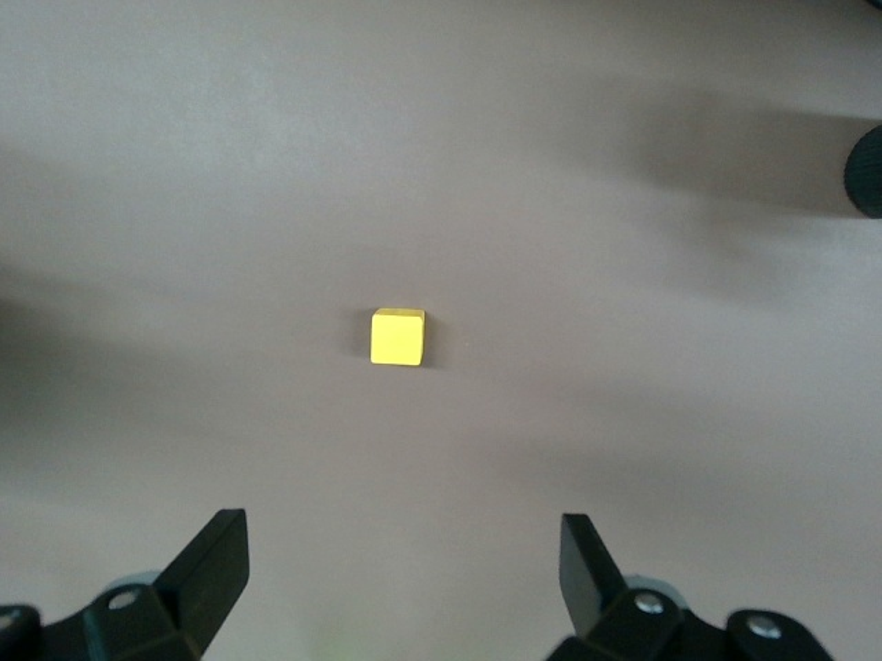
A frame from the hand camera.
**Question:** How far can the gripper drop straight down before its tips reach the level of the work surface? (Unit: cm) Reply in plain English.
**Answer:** The tips are 41.3 cm up.

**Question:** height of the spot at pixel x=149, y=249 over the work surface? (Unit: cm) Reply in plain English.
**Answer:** Its height is 0.0 cm.

